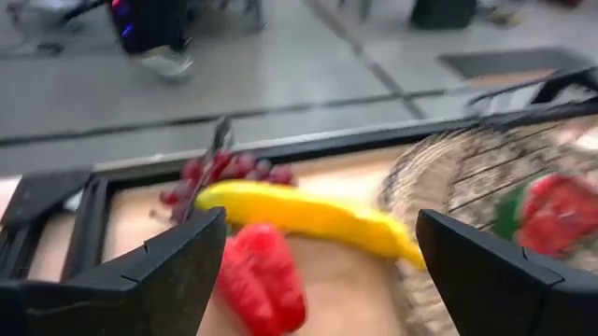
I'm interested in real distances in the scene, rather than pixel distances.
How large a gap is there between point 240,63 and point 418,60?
57.87 inches

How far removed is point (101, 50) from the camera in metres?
2.27

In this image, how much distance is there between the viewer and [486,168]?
364mm

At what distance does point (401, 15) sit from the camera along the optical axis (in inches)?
129.74

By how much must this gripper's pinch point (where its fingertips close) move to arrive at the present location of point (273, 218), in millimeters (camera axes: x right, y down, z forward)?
(-33, 22, 147)

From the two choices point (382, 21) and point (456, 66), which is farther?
point (382, 21)

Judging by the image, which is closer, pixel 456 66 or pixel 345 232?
pixel 345 232

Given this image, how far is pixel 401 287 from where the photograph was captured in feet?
0.83

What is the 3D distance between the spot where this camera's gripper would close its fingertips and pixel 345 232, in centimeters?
15.3

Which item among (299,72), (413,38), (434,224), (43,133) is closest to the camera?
(434,224)

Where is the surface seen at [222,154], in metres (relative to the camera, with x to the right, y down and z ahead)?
(-0.082, -0.017, 0.319)

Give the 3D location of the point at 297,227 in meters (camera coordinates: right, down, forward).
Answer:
(-0.003, 0.048, 0.258)

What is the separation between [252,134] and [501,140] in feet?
4.70

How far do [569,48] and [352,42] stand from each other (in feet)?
6.85

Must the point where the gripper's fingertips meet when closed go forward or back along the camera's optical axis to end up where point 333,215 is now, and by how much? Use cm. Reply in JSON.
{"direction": "forward", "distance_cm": 14.3}

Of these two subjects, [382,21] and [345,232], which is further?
[382,21]

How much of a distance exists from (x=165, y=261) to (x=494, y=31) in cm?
394.3

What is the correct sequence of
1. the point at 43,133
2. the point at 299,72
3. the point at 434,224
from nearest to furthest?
1. the point at 434,224
2. the point at 43,133
3. the point at 299,72

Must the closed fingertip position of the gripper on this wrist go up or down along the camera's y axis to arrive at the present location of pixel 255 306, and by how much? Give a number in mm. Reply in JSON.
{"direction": "down", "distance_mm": 70}

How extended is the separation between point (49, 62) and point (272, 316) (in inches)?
106.58

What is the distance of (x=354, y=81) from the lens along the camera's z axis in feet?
7.30

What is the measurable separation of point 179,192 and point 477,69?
2823 mm

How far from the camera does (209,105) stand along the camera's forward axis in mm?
1883

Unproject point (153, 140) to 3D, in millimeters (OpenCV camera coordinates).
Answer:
(-786, -160, 1611)

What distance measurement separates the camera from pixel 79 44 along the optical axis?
231.7 centimetres

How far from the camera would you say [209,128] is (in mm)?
1722

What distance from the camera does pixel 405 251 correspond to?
0.25 m
